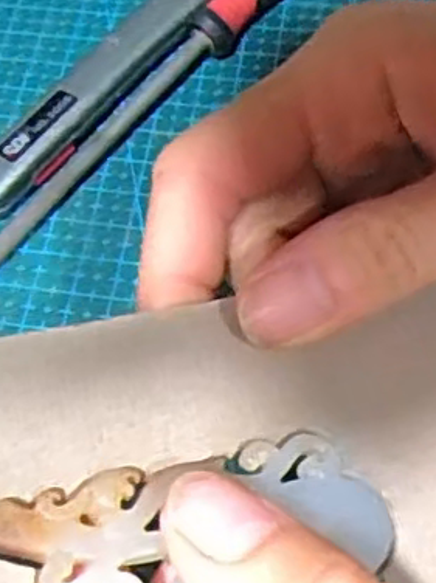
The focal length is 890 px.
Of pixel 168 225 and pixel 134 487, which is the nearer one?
pixel 134 487

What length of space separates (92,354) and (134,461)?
19 millimetres

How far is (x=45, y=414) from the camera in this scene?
0.146 meters

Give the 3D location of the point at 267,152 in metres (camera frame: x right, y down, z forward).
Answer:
(0.009, -0.026, 0.166)

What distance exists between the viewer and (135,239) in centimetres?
22.8

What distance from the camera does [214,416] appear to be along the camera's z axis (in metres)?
0.155

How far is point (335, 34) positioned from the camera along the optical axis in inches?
6.79

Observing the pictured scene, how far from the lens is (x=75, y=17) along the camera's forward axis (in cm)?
26.2

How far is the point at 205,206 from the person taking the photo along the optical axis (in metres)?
0.166

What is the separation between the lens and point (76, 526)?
136 millimetres

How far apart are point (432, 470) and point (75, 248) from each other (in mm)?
109

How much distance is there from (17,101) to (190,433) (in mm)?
135

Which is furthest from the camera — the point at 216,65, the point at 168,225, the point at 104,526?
the point at 216,65

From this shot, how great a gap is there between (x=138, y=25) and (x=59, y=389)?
13.5cm

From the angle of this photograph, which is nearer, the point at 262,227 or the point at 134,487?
the point at 134,487

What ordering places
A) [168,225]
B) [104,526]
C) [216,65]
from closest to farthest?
[104,526] → [168,225] → [216,65]

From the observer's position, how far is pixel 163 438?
15.0 cm

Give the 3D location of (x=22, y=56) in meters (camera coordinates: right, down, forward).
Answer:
(-0.057, -0.069, 0.257)

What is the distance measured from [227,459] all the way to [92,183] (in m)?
0.107

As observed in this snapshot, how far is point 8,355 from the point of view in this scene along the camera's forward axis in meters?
0.148

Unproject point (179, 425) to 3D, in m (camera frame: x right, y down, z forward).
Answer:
(-0.006, 0.022, 0.152)

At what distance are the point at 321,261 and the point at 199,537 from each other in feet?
0.179

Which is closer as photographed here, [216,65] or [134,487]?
[134,487]
